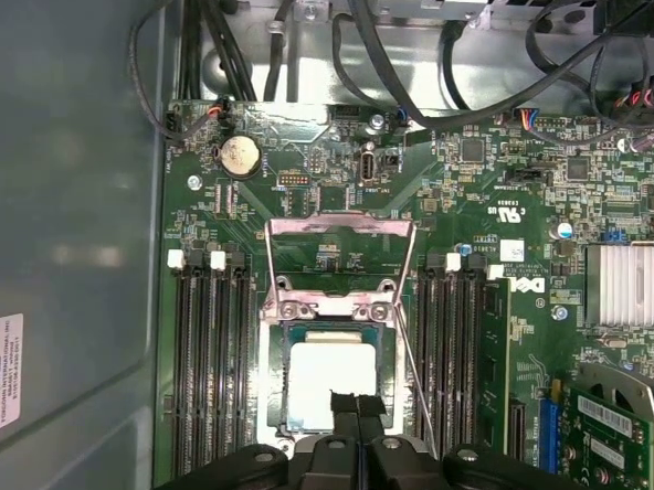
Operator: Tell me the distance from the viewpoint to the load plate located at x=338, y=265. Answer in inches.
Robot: Close to 9.2 in.
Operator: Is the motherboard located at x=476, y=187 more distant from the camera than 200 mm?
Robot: Yes
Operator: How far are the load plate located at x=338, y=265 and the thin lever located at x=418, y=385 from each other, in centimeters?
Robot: roughly 7.6 cm
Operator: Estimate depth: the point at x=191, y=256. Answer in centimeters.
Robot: I'd estimate 21.5 cm.
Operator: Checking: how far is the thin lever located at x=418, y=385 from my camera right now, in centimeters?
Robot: Somewhere near 22.9 cm.
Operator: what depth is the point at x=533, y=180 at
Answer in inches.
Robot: About 9.2 in.
